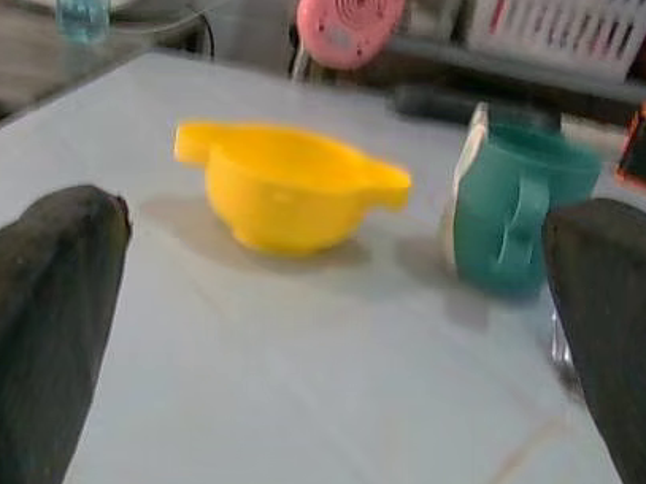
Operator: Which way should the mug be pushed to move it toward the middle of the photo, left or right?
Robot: left
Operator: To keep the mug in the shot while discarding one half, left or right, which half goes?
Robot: left
